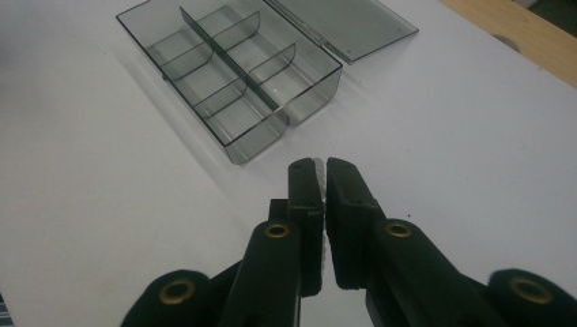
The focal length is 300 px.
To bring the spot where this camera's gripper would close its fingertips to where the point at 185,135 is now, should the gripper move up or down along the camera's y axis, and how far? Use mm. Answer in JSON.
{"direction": "up", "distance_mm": 32}

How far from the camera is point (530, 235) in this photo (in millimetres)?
237

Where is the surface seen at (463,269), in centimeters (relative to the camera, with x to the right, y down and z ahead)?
(13.5, 8.1, 22.6)

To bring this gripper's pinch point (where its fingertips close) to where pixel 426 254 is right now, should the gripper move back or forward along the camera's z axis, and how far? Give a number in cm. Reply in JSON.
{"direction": "back", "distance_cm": 5.2}

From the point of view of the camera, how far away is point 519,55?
0.31 m

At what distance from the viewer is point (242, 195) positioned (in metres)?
0.25

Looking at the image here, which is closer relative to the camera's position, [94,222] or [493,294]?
[493,294]

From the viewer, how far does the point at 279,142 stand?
271mm

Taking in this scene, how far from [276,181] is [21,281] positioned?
0.681 ft

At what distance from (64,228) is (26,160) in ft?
0.27

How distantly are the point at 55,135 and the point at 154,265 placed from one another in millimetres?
163

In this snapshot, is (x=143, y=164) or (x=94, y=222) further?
(x=143, y=164)

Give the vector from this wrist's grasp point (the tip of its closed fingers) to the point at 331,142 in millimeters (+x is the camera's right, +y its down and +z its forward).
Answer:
(31, -26, 159)

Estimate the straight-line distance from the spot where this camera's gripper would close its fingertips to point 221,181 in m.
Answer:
0.16

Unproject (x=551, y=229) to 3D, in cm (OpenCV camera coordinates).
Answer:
(21.5, 5.4, 23.9)

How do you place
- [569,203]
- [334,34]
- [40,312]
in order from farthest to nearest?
[334,34], [569,203], [40,312]

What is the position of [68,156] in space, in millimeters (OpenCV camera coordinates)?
(-199, -7, 266)

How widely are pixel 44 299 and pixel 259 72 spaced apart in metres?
0.25

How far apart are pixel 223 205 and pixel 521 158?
267mm

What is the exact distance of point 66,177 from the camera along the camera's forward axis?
0.26 metres

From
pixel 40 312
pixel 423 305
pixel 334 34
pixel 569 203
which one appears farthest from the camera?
pixel 334 34

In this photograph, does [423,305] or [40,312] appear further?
[40,312]

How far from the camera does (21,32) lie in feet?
1.09

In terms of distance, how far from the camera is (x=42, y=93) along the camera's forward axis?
0.30 meters

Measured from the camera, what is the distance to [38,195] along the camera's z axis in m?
0.25

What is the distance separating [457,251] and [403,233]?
7.95 inches

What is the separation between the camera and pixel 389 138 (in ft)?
0.89
